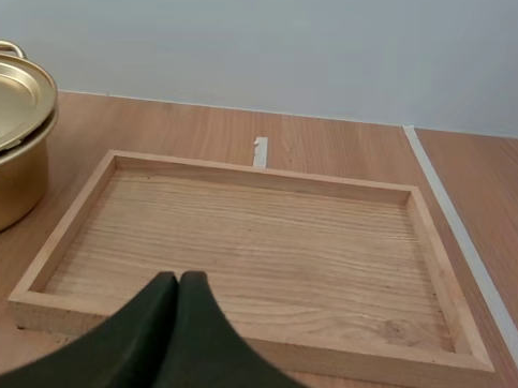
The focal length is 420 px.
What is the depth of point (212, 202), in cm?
33.2
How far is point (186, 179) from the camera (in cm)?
35.4
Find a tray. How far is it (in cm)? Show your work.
Location: (328, 269)
Opposite edges: (50, 235), (461, 294)
Apparent span = √((461 - 50)² + (294 - 235)²) = 415 px
Physical span ≈ 26.1 cm
Distance = focal length × physical span / apparent span = 420 × 26.1 / 415 = 26.4 cm
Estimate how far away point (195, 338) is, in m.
0.077
